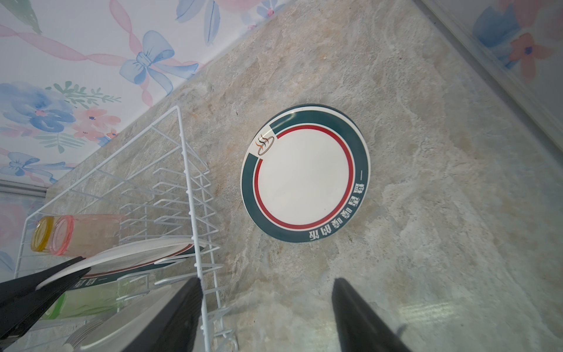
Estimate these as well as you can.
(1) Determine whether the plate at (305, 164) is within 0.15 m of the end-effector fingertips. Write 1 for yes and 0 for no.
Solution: 0
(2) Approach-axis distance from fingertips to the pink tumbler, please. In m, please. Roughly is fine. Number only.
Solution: 0.20
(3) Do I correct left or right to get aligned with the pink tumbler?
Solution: left
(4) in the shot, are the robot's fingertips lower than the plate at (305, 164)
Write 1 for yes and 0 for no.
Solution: 1
